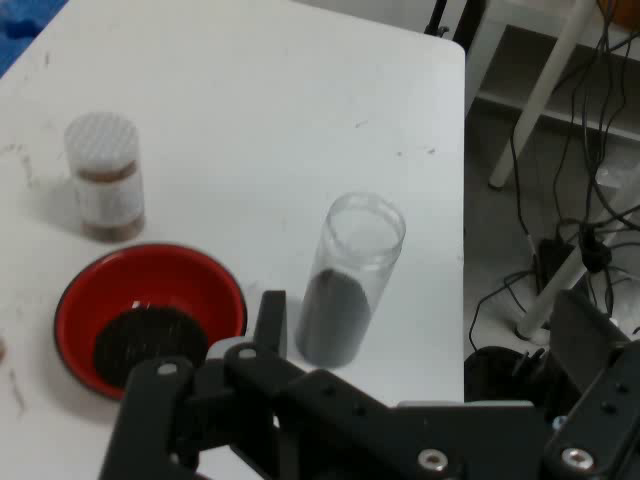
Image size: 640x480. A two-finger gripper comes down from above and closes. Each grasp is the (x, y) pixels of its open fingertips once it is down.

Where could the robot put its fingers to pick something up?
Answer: [[309, 230], [408, 264]]

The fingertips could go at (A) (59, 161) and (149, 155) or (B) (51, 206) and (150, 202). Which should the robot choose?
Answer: A

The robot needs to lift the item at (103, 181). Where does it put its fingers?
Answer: [[56, 165], [151, 156]]

